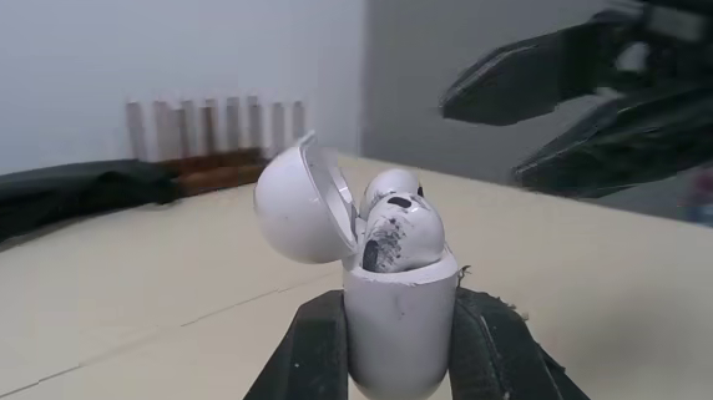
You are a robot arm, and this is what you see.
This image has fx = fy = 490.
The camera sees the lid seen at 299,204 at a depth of 8 cm.
